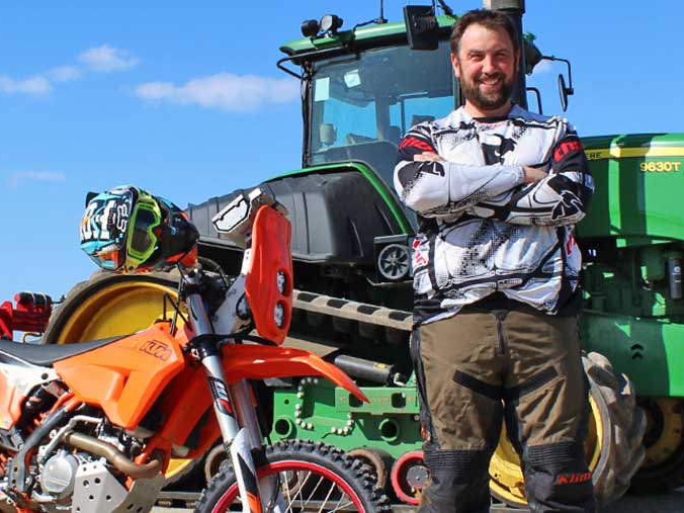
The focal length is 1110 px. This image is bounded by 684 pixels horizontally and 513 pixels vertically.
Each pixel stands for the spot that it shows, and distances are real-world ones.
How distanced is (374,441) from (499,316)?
3218 mm

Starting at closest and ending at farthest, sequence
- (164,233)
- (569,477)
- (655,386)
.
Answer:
(569,477) → (164,233) → (655,386)

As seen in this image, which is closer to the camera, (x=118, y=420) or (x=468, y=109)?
(x=468, y=109)

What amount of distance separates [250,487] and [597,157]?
3464 mm

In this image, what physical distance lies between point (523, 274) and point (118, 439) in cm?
177

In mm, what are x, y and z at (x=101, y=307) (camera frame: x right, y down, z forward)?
(-1458, 307, 6751)

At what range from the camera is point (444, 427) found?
9.58ft

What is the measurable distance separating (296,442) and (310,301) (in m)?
2.32

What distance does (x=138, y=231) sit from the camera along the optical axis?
12.5 feet

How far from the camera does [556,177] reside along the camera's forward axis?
296cm

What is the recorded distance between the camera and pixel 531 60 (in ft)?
22.7

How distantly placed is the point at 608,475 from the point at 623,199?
168 centimetres

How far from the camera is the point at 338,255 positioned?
20.5 ft

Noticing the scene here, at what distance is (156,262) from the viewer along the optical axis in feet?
12.7

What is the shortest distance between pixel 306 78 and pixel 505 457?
2.92 m

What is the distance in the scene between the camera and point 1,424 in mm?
4247

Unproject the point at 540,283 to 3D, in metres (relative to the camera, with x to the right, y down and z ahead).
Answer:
(0.52, 0.07, 2.90)

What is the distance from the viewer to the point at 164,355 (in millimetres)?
3917

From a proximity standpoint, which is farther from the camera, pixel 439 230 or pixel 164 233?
pixel 164 233

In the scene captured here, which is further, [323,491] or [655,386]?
[655,386]

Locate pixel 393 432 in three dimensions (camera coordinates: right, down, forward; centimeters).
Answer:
(27, 94, 595)

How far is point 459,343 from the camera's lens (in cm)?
291

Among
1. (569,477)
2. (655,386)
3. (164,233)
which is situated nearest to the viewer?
(569,477)
